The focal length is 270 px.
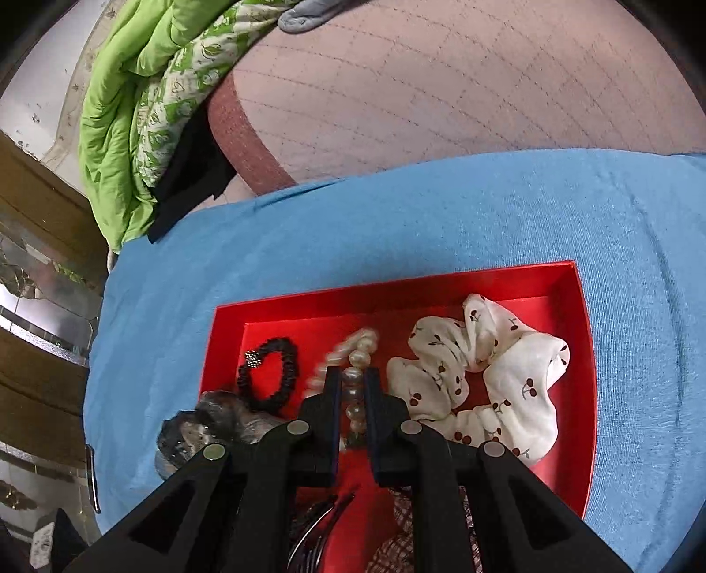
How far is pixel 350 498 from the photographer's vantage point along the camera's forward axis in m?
0.12

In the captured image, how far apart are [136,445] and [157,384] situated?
4.18 inches

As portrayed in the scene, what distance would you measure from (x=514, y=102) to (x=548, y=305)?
0.588ft

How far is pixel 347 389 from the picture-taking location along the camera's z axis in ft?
0.38

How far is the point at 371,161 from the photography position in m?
0.25

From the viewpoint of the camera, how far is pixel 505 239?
0.15 metres

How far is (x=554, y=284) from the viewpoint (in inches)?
4.18

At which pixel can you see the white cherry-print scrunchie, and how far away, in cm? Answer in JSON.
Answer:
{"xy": [485, 374], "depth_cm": 9.4}

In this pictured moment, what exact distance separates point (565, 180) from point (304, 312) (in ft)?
0.74

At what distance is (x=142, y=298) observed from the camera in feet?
1.15

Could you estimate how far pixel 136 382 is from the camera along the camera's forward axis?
284 millimetres

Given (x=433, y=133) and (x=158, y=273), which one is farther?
(x=158, y=273)

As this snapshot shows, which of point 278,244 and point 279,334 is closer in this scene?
point 279,334

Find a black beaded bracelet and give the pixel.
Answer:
[269, 374]

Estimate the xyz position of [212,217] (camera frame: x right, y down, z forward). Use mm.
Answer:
(-189, -121, 328)

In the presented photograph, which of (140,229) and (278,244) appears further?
(140,229)

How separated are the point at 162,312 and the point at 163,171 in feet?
0.77

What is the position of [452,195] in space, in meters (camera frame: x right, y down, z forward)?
(0.081, -0.085, 0.188)

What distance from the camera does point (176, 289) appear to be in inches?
12.24
